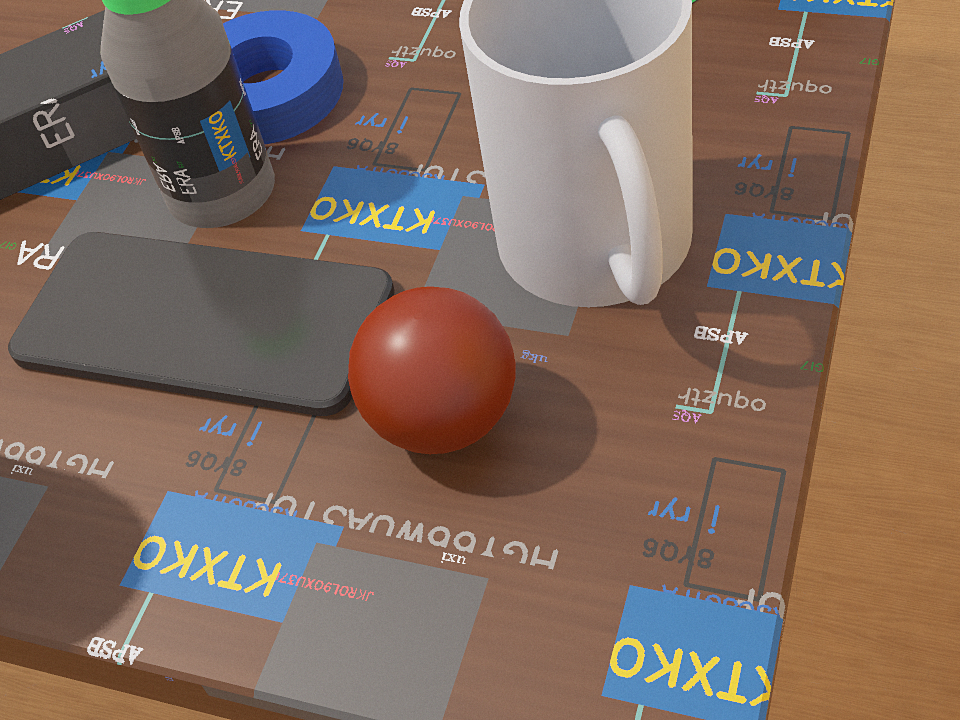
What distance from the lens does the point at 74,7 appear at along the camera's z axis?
654 mm

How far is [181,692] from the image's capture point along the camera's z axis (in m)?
0.428

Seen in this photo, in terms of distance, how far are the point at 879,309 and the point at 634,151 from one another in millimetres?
1220

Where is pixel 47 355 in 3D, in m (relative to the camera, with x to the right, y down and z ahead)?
(-0.165, -0.002, 0.499)

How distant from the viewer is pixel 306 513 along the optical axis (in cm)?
44.9

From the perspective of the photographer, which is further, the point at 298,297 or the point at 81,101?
the point at 81,101

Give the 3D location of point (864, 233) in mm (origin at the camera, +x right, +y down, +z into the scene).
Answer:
(478, -157, 1627)

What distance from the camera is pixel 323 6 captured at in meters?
0.628

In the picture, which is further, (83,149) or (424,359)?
(83,149)

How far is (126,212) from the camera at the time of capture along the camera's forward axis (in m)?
0.555

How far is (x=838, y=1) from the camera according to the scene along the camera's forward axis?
0.581m

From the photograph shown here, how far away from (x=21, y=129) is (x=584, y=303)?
0.829 feet

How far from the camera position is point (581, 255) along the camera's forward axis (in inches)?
18.42

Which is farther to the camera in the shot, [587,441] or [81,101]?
[81,101]

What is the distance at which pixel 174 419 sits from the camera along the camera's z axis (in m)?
0.482

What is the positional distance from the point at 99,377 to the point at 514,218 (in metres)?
0.168

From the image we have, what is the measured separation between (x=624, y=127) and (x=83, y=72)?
0.265m
